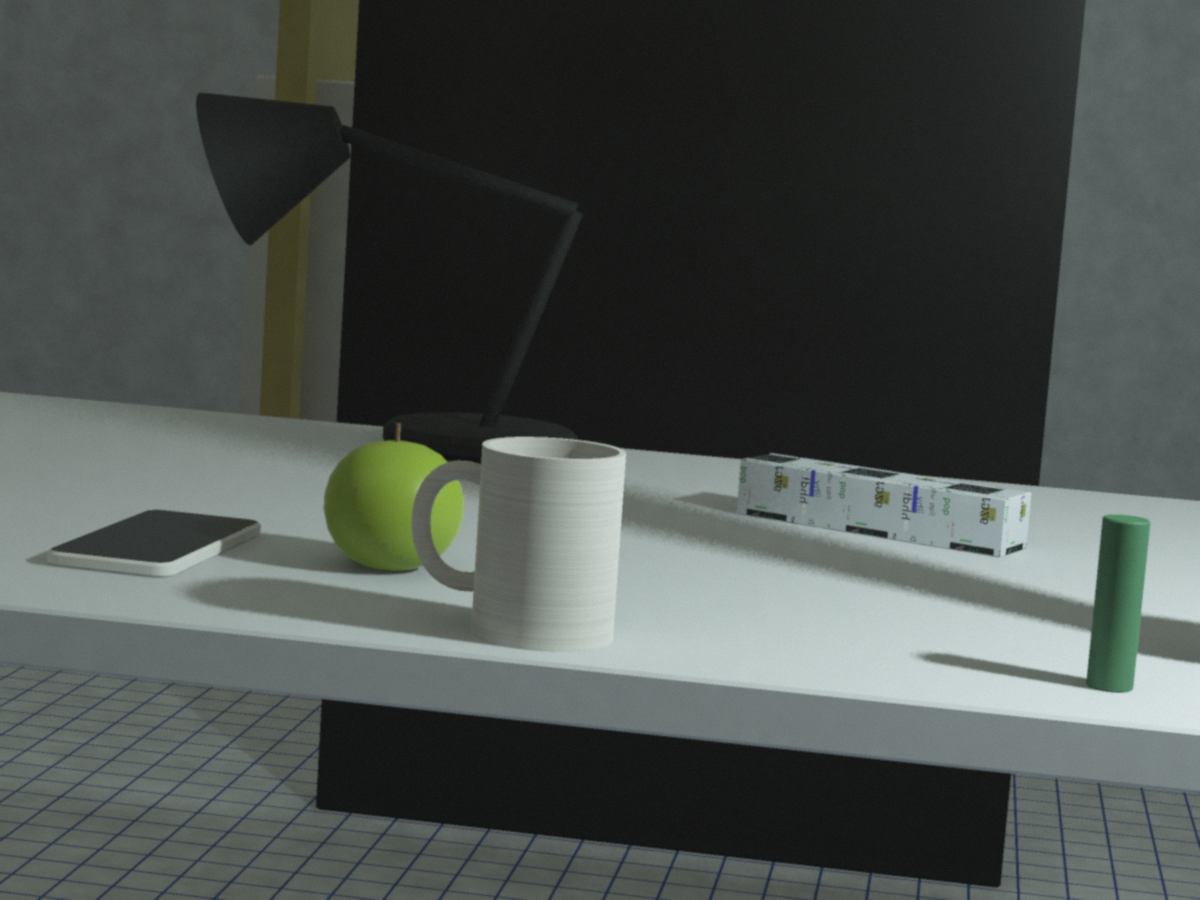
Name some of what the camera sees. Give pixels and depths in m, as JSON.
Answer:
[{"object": "cylinder", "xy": [1118, 603], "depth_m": 1.164}, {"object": "box", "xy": [885, 504], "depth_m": 1.551}]

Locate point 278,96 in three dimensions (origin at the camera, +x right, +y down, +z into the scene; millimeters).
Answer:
(-451, -496, 3401)

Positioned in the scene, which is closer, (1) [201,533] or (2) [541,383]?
(1) [201,533]

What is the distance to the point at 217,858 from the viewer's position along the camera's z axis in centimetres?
273.2

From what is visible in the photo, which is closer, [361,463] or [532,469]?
[532,469]

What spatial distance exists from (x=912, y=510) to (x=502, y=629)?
441 mm

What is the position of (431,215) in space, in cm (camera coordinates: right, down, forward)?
(-19.6, -27.3, 281.7)

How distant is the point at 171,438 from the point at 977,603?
2.188 feet

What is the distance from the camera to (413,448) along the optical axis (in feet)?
4.36

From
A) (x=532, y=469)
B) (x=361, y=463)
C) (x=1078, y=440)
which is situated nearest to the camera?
(x=532, y=469)

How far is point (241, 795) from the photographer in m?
2.98

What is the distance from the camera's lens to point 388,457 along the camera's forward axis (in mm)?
1318

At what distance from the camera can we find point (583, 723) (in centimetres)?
115.3

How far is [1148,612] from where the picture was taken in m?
1.37

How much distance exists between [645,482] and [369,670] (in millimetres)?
572

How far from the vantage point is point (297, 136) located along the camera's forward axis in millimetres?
1756

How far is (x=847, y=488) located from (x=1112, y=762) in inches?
18.48

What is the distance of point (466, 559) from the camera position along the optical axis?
1.39m
